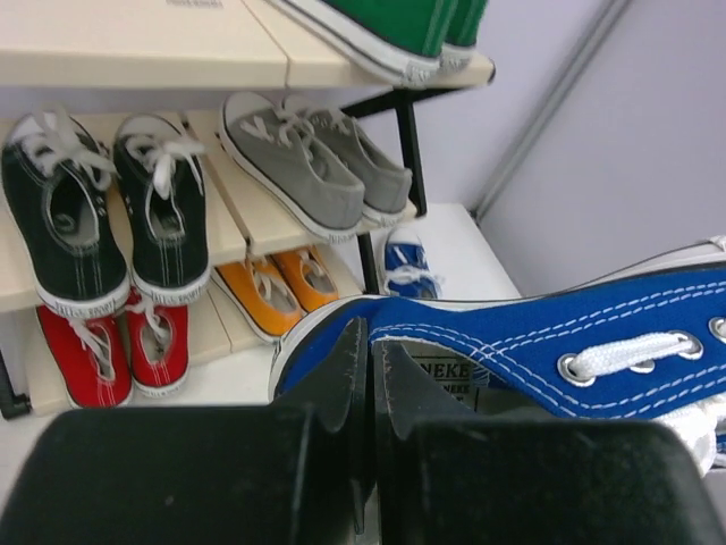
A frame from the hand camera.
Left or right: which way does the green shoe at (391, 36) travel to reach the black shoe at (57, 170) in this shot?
left
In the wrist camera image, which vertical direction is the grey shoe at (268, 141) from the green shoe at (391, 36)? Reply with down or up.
down
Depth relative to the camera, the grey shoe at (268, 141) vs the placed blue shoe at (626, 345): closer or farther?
farther
